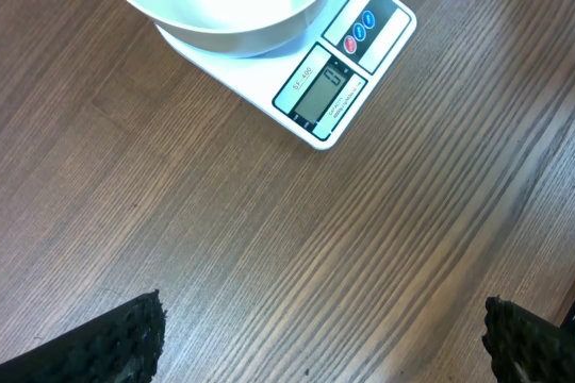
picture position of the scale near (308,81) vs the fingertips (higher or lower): higher
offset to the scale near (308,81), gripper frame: left 0.019 m, up 0.029 m, forward 0.228 m
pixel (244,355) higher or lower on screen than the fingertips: lower
